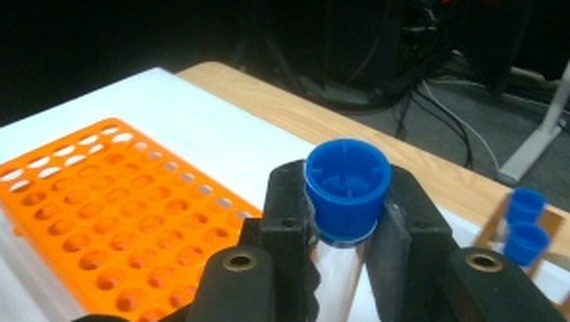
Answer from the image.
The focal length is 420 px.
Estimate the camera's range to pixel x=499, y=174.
roughly 54.3 in

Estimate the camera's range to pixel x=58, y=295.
roughly 12.1 in

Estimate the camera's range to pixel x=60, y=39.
roughly 44.8 in

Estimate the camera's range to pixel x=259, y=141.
roughly 18.3 in

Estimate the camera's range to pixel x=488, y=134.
roughly 63.3 in

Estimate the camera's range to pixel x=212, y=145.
roughly 18.1 in

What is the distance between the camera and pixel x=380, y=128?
roughly 64.8 in

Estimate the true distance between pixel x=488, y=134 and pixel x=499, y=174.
roughly 11.1 in

